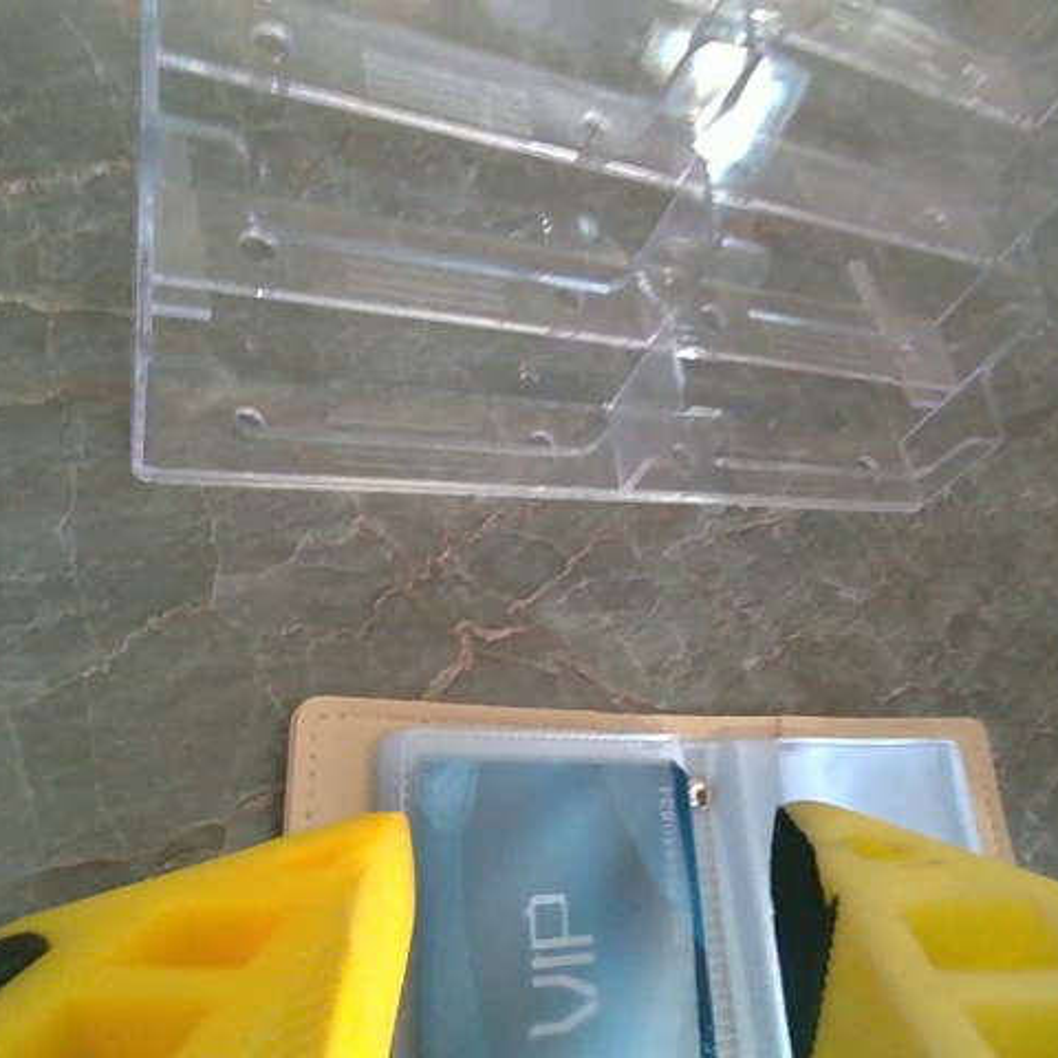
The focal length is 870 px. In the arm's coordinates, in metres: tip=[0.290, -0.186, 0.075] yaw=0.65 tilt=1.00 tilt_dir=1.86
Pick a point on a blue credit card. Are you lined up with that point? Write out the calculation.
Blue credit card: at (560, 948)
Going straight down, the gripper lands at: (431, 885)
Gap right in the picture ≈ 0.023 m
Gap up in the picture ≈ -0.010 m
Picture right, in the arm's axes = (cos(yaw), sin(yaw)) = (cos(0.65), sin(0.65)) = (0.796, 0.605)
Picture up, in the arm's axes = (-sin(yaw), cos(yaw)) = (-0.605, 0.796)
Move = gap right × picture right + gap up × picture up = 0.023 × (0.796, 0.605) + (-0.010) × (-0.605, 0.796) = (0.024, 0.006) m
Goal = tip + move = (0.290, -0.186) + (0.024, 0.006) = (0.314, -0.180) m
Distance to move = √(0.024² + 0.006²) = 0.025 m
Lined up (within 0.02 m)? 0.025 ≥ 0.02, so no
